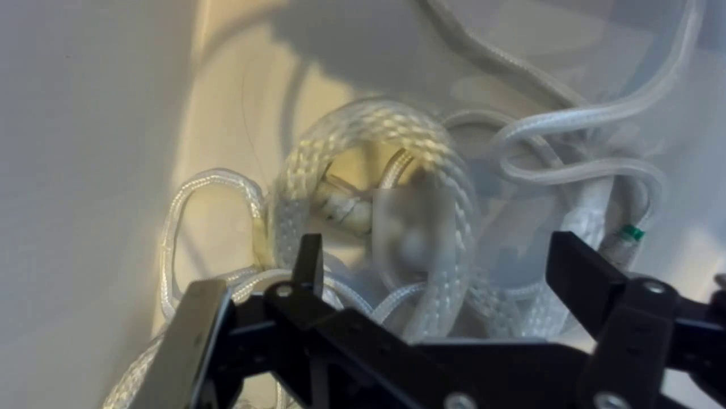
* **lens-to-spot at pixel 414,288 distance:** 20.7 cm
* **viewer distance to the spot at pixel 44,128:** 15.0 cm
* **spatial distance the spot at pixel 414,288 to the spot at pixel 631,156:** 11.5 cm
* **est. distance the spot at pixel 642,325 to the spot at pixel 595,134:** 11.7 cm
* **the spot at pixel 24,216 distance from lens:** 15.3 cm
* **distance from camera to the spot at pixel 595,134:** 18.4 cm
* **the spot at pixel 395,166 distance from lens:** 19.4 cm
